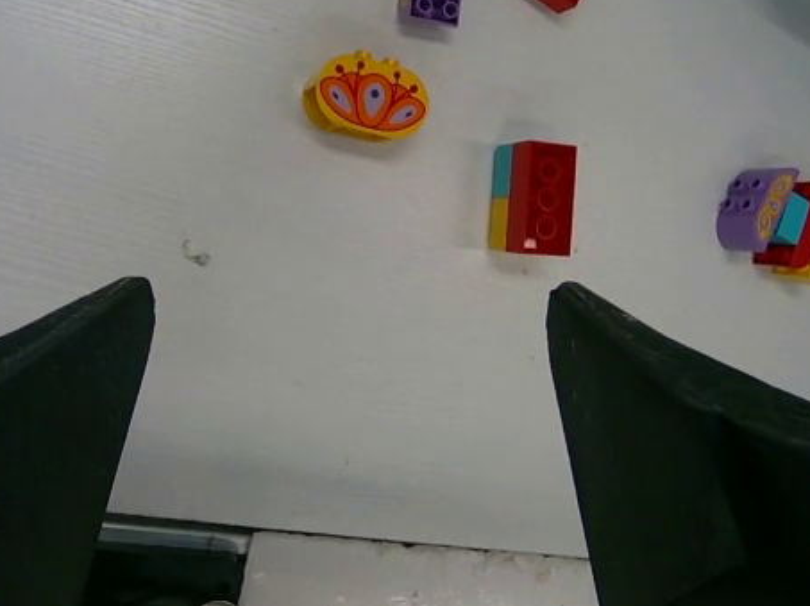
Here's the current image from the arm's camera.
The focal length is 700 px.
What's the end-to-end length of the yellow-orange lego at <363, 97>? Tell me briefly.
Answer: Estimated 6.5 cm.
Can the hand, opened 8.3 cm, get around the yellow-orange lego at <363, 97>? True or false?
Answer: True
From end to end, how long is the purple brick at <753, 204>? Tell me briefly.
Answer: About 5.7 cm, I think.
